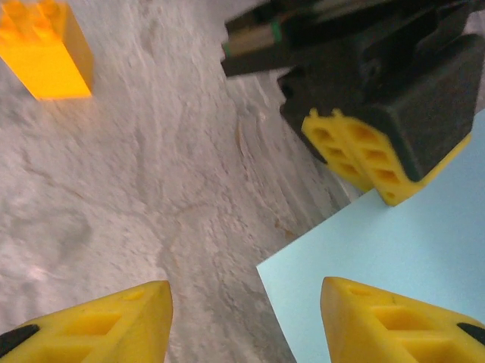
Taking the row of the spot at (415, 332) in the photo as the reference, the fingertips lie above it.
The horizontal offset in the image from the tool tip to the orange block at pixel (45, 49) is 9.8 cm left.
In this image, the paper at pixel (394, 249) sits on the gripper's right.
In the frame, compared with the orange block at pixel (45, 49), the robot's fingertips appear lower.
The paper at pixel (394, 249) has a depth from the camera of 13.6 cm.
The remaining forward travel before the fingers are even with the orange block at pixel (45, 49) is 9.0 cm.
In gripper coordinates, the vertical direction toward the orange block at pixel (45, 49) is up.
